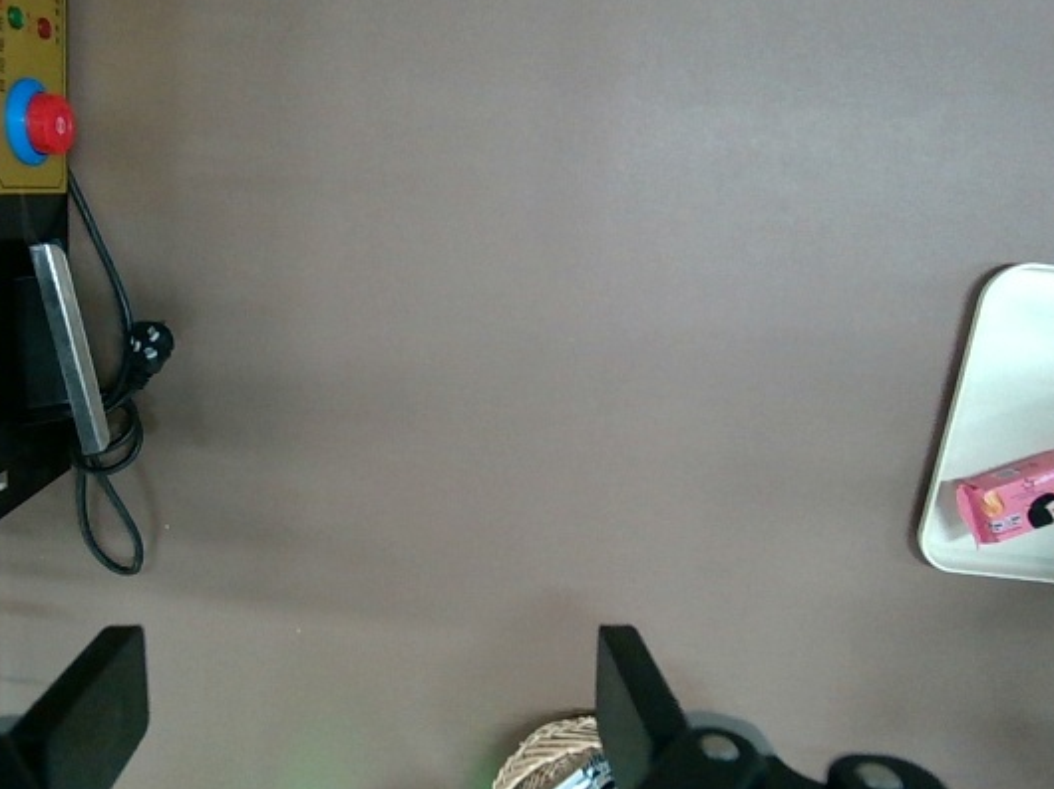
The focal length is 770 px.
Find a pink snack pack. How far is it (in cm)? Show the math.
Position in the image: (1019, 497)
Opposite edges: (1015, 462), (1037, 526)
Size in pixels = sqrt((1037 - 1015)**2 + (526 - 462)**2) = 68 px
Actual size ~ 4.9 cm
Distance = focal length * actual size / size in pixels = 770 * 4.9 / 68 = 55.5 cm
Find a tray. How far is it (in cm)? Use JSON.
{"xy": [1005, 432], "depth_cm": 61.5}
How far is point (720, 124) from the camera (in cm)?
57.5
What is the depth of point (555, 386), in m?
0.621
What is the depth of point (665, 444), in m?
0.628
